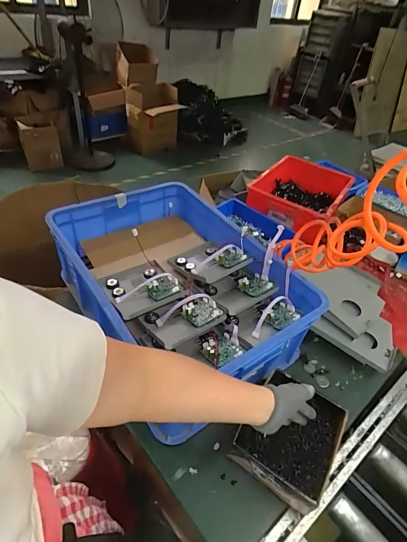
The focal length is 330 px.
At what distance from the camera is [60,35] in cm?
194.1

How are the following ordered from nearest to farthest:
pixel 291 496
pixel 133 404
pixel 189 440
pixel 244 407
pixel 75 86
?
1. pixel 133 404
2. pixel 244 407
3. pixel 291 496
4. pixel 189 440
5. pixel 75 86

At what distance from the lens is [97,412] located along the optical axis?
0.304 m

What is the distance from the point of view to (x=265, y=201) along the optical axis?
3.750 feet

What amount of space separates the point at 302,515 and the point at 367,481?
78.2cm

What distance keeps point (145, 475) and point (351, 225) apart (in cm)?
111.4

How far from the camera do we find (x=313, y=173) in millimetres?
1368

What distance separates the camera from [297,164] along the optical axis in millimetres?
1349

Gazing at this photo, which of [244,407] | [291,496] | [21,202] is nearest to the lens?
[244,407]

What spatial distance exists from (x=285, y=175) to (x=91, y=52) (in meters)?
1.757

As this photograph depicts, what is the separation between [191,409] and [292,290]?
17.83 inches

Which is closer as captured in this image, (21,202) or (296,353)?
(296,353)

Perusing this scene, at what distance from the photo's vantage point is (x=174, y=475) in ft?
1.951

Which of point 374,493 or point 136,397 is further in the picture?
point 374,493

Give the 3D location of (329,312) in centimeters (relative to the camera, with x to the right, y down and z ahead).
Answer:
(31.1, 10.2, 80.2)

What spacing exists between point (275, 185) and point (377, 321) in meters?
0.706

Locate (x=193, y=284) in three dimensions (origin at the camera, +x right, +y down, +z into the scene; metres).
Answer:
(-0.025, 0.032, 0.785)

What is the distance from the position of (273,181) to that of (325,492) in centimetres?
104.0

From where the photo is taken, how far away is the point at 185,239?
0.933m

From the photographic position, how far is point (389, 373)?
79.0 centimetres

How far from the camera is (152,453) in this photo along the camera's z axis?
618 millimetres

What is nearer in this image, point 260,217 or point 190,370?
point 190,370

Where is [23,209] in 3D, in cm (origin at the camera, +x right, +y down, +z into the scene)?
(-74.7, -25.6, 135.7)
